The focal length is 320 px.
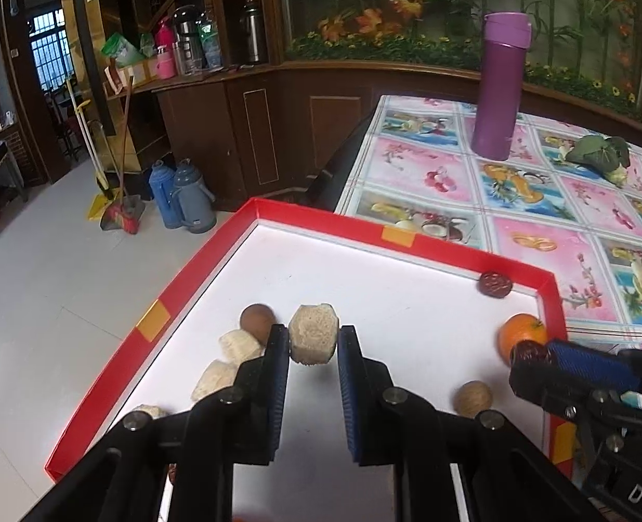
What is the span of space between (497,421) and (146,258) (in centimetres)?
164.2

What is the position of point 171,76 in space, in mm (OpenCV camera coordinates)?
(-748, -923, 1286)

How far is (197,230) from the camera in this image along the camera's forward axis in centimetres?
152.9

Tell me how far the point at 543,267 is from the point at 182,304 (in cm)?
30.4

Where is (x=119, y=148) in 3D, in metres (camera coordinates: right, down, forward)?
(-1.227, -0.681, 1.592)

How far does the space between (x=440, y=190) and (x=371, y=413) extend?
12.35 inches

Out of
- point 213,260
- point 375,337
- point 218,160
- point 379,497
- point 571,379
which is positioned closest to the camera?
point 571,379

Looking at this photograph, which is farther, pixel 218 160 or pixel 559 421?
pixel 218 160

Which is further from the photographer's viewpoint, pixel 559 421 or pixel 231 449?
pixel 559 421

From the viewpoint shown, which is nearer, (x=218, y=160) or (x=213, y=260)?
(x=213, y=260)

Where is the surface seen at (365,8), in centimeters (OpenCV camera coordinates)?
(18.4, -100.3, 98.0)

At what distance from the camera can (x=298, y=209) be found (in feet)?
0.842

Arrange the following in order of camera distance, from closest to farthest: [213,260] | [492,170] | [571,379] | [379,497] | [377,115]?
[571,379], [379,497], [213,260], [492,170], [377,115]

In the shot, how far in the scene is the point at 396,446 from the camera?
0.221 ft

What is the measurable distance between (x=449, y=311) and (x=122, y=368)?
0.712ft

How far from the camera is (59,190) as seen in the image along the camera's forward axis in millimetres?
2226

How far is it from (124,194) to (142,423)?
2043mm

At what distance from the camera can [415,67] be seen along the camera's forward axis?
1.035m

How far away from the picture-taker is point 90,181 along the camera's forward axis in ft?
7.302

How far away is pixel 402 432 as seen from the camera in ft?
0.219

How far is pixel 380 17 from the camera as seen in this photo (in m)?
0.980

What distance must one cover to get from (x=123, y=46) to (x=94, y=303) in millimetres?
1319

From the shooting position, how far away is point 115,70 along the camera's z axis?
1.240m
